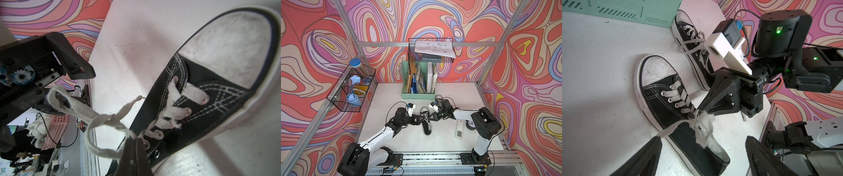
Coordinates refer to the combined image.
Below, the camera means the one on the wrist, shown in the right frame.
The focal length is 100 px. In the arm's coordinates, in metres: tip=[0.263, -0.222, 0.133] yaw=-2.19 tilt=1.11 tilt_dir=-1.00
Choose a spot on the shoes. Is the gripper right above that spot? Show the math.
Shoes: pixel (692, 45)
Where the gripper would land: (663, 143)
Gap right in the image ~ 0.025 m
Gap up in the image ~ 0.227 m
Image right, in the arm's axes = (cos(yaw), sin(yaw)) = (cos(-2.19), sin(-2.19)) = (-0.580, -0.814)
Image up, in the arm's axes = (-sin(yaw), cos(yaw)) = (0.814, -0.580)
Move = gap right * image right + gap up * image up = 0.025 * (-0.580, -0.814) + 0.227 * (0.814, -0.580) = (0.170, -0.152) m
New position = tip + move = (0.263, -0.222) + (0.170, -0.152) = (0.433, -0.374) m
Length of the move = sqrt(0.170**2 + (-0.152)**2) = 0.228 m
Lined up (within 0.02 m)? 0.228 >= 0.02, so no
